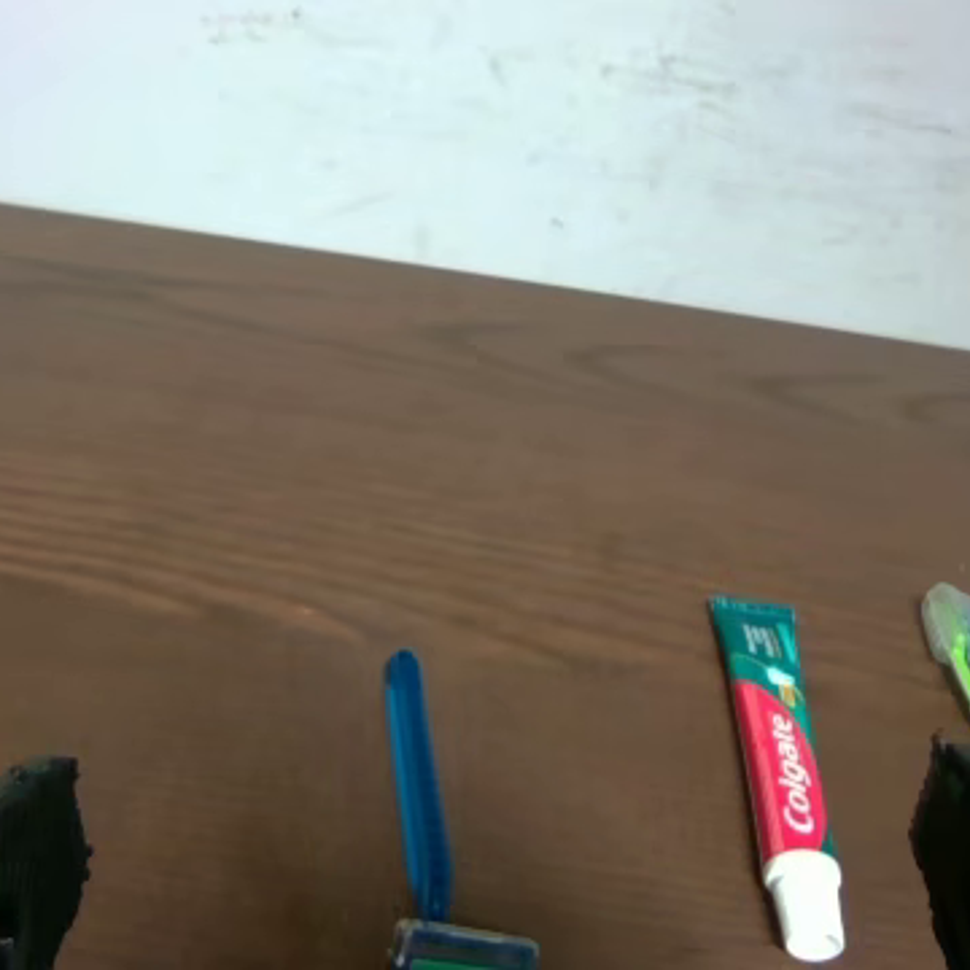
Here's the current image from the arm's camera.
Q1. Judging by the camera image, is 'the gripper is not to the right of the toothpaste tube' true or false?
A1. True.

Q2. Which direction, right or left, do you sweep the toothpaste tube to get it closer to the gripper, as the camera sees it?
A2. Left.

